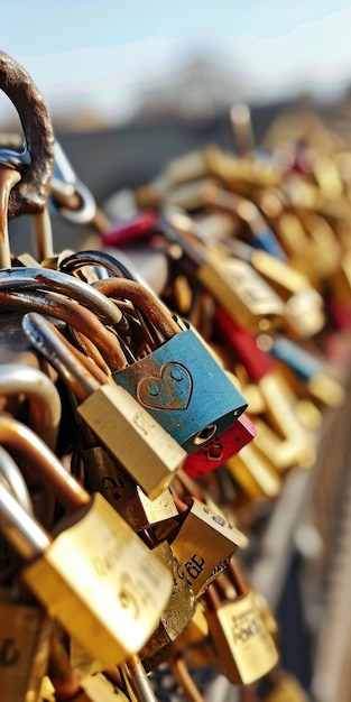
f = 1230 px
For the red padlock located at (220, 449) versus the padlock located at (112, 414), closer to the camera is the padlock.
The range from the camera to the blue padlock located at (177, 375) is 16.1 in.
Edge to edge, the padlock body located at (101, 583) spans 1.5 in.
The real-world length of the padlock located at (112, 414) comes to approximately 2.6 in.
